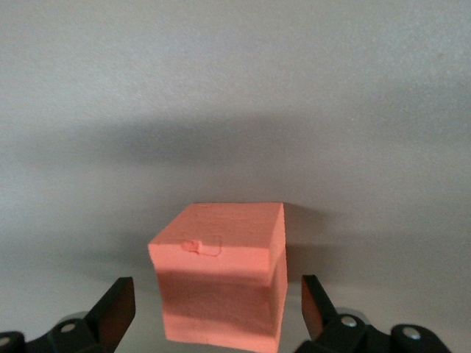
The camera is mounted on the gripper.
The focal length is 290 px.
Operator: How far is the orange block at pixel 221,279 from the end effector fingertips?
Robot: 4 centimeters
